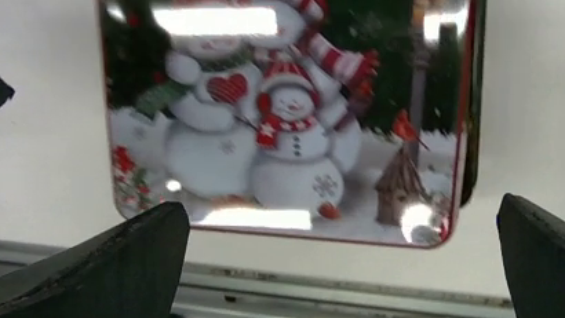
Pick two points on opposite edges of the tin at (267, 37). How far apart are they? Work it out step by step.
Actual size ≈ 16.8 cm
Endpoints: (101, 37), (481, 37)
Size in the image = 481 - 101 = 380 px
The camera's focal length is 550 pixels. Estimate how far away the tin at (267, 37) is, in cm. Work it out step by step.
Depth = focal length · actual size / size in the image = 550 · 16.8 / 380 = 24.3 cm
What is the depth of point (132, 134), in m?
0.255
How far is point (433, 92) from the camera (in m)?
0.236
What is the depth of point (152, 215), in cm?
12.8
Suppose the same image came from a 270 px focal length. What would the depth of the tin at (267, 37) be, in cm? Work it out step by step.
Depth = focal length · actual size / size in the image = 270 · 16.8 / 380 = 11.9 cm
